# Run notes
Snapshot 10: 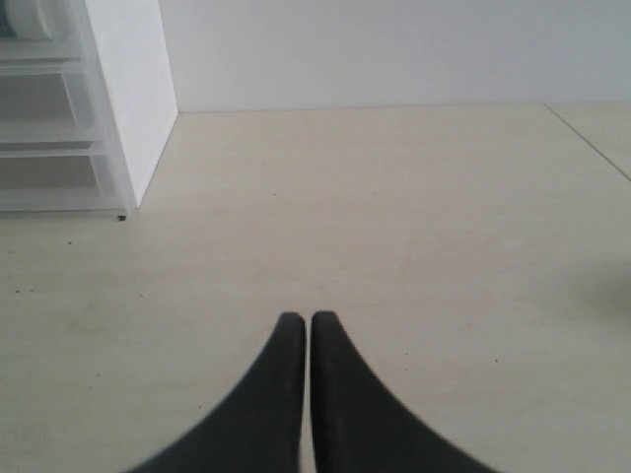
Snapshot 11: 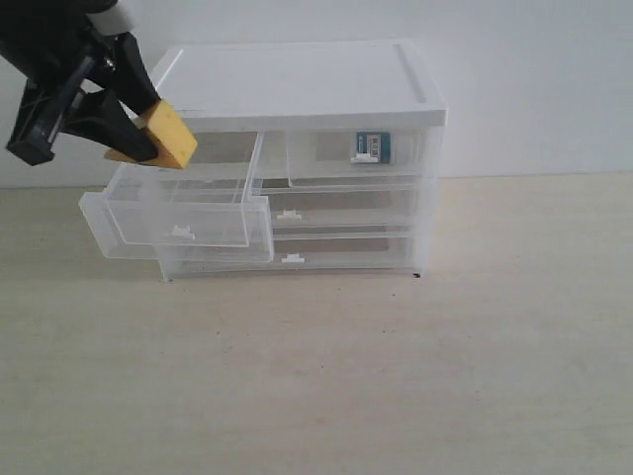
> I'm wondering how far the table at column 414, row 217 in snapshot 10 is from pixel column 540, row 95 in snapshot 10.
They're about 34.7 cm apart.
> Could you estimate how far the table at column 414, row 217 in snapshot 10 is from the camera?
About 46.4 cm from the camera.
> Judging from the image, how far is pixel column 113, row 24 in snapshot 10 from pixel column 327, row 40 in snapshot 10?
Approximately 27.6 cm.
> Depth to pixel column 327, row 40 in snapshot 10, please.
The camera is 62.0 cm from pixel column 327, row 40 in snapshot 10.
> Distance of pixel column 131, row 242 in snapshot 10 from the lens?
43.8 cm.
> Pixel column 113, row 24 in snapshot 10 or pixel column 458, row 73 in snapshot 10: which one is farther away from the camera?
Farther: pixel column 458, row 73 in snapshot 10
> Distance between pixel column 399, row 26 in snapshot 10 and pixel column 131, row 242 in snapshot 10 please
It comes to 41.5 cm.
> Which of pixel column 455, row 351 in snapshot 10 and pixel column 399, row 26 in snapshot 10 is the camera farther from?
Probably pixel column 399, row 26 in snapshot 10.
